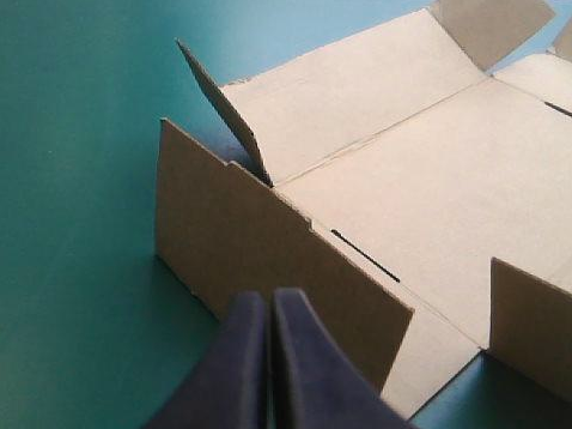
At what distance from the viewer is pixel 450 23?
0.575 m

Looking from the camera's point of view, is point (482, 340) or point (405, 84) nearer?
point (482, 340)

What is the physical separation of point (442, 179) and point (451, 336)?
0.152 metres

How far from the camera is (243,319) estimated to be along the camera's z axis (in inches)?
4.07

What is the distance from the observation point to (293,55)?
0.616 m

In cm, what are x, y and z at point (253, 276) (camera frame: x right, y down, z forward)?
(-1.7, 3.2, 30.7)

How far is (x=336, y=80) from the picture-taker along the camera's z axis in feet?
1.706

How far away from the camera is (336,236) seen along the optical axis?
41.1cm

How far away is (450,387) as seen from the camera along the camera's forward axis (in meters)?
0.329

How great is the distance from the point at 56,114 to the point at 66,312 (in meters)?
0.225

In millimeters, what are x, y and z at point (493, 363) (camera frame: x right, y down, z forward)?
(115, 82, 342)

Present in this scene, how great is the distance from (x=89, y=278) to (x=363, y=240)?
0.182 metres

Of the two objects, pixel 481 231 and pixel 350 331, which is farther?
pixel 481 231

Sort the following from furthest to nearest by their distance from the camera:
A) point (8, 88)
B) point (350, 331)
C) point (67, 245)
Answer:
point (8, 88)
point (67, 245)
point (350, 331)

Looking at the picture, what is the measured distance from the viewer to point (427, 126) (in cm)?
52.4

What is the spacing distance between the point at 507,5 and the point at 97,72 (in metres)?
0.393

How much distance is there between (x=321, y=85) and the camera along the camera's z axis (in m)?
0.512

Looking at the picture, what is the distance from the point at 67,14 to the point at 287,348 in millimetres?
670

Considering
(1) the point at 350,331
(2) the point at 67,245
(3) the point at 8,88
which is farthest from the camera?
(3) the point at 8,88

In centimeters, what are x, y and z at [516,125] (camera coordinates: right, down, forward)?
(20.3, -8.0, 53.2)

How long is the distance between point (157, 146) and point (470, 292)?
26.4 centimetres

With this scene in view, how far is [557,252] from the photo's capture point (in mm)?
413

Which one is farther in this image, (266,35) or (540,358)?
(266,35)
